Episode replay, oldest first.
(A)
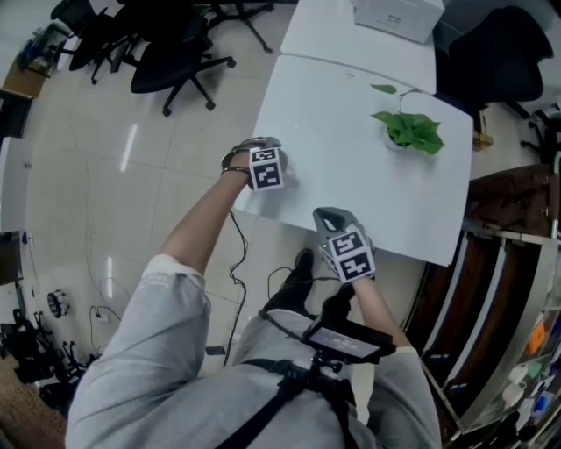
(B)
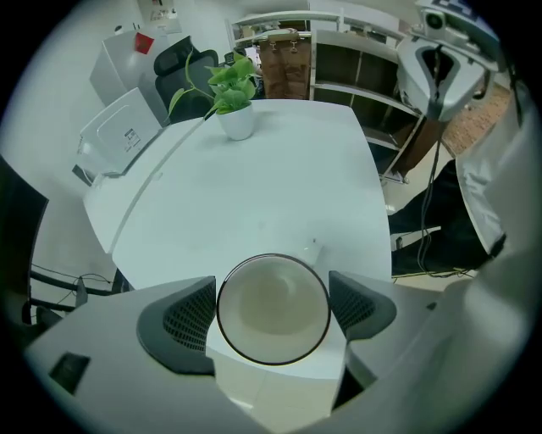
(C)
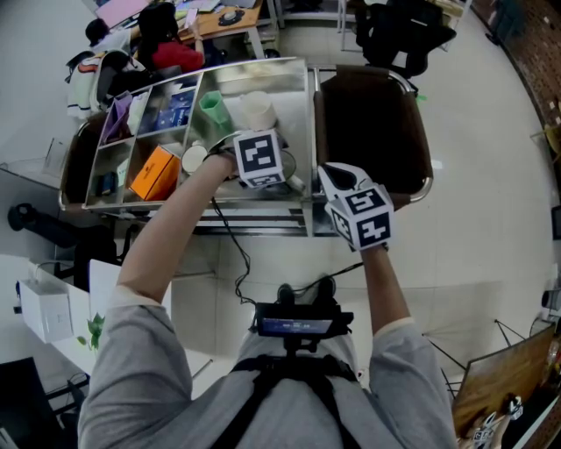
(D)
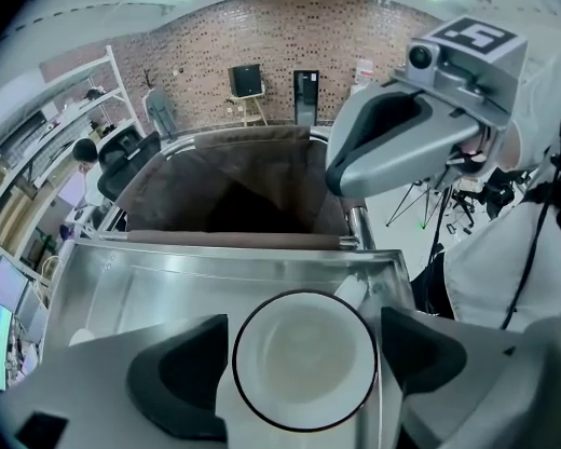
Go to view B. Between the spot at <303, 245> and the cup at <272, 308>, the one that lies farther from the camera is the spot at <303, 245>.
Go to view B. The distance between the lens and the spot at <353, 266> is one hundred fifty-nine millimetres.
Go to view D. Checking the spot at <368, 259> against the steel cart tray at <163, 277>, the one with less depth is the spot at <368, 259>.
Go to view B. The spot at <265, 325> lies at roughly eighty-four millimetres from the camera.
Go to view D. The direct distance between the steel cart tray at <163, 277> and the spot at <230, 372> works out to one hundred fifty-one millimetres.
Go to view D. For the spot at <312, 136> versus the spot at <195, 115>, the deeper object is the spot at <195, 115>.
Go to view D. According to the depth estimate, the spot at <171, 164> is three hundred sixty millimetres from the camera.
